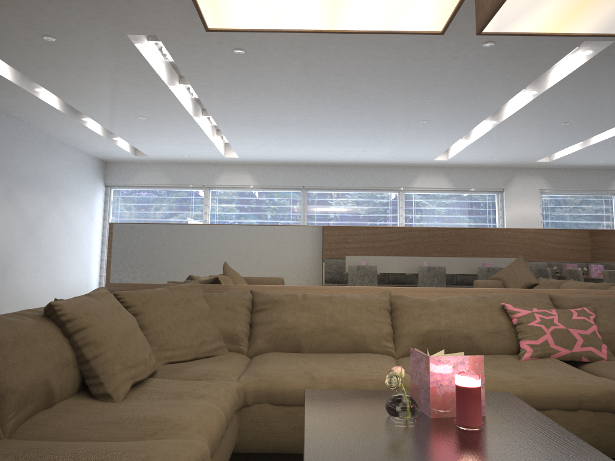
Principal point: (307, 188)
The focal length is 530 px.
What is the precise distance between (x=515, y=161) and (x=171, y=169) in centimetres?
594

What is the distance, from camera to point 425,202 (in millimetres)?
9545

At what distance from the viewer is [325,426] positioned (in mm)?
1324

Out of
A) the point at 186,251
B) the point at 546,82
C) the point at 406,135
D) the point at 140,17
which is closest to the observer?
the point at 186,251

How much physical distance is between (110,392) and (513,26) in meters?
2.23

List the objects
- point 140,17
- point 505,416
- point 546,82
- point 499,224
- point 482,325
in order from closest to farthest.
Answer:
1. point 505,416
2. point 482,325
3. point 140,17
4. point 546,82
5. point 499,224

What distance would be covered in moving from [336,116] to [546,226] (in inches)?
209

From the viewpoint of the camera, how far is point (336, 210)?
953 centimetres

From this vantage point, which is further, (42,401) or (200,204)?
(200,204)

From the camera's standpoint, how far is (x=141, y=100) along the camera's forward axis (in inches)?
225

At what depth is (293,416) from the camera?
1921 millimetres

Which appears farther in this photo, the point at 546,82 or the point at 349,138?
the point at 349,138

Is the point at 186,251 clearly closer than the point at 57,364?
No

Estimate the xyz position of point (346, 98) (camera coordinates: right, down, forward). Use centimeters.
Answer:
(41, -94, 556)

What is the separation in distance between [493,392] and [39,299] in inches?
276

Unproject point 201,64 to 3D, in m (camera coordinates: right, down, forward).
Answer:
(-0.93, -1.09, 4.64)

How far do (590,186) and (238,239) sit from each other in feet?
27.9

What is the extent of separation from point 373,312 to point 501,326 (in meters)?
0.59

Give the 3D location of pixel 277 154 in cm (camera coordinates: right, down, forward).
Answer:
(-48, -55, 858)

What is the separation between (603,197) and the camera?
9560 millimetres

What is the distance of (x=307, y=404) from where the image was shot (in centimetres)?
153

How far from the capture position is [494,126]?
663cm

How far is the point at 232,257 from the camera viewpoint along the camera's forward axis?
2.84 metres
